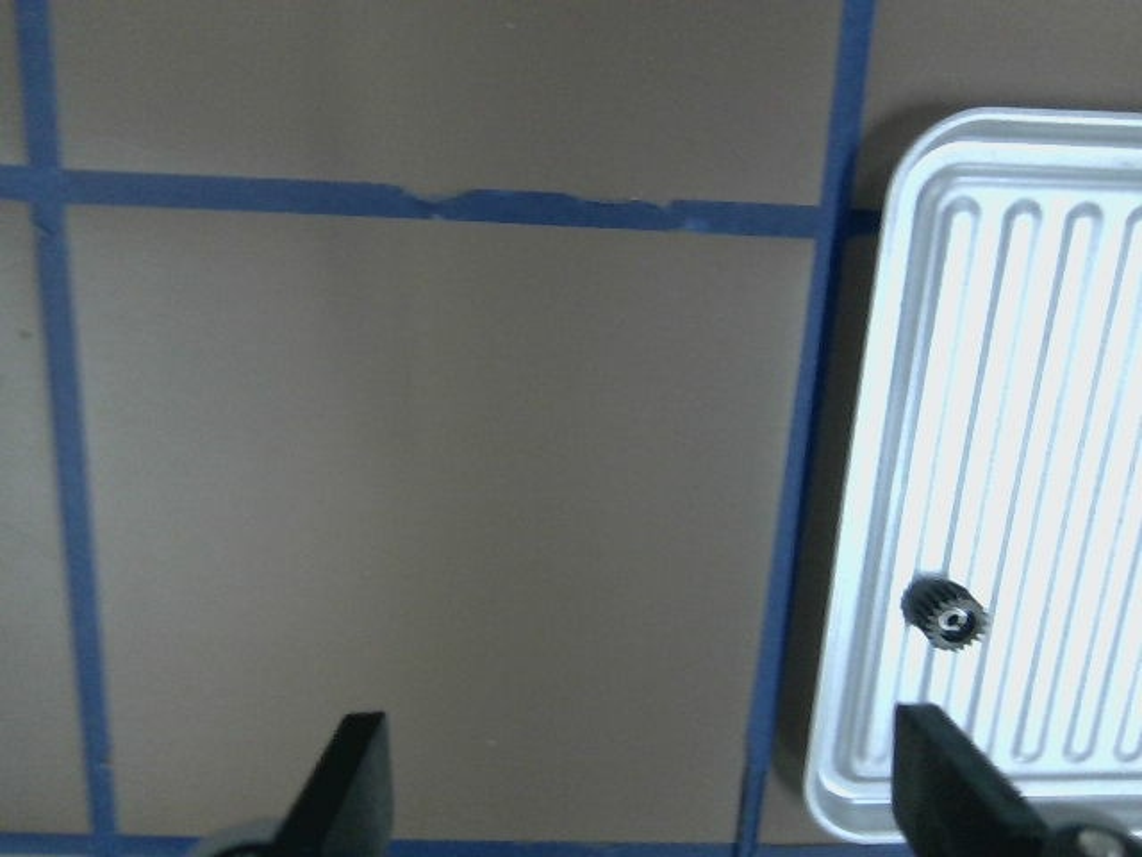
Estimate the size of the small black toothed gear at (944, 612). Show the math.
True span ≈ 3.1 cm
Opposite edges: (911, 582), (973, 639)
Apparent span = sqrt((973 - 911)^2 + (639 - 582)^2) = 84 px
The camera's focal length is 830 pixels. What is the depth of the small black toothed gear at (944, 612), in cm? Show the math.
Depth = focal length * true span / apparent span = 830 * 3.1 / 84 = 30.6 cm
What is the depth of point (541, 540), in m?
0.290
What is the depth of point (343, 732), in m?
0.137
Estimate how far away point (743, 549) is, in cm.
29.5
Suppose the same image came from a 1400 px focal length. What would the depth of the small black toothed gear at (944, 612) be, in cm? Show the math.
Depth = focal length * true span / apparent span = 1400 * 3.1 / 84 = 51.7 cm
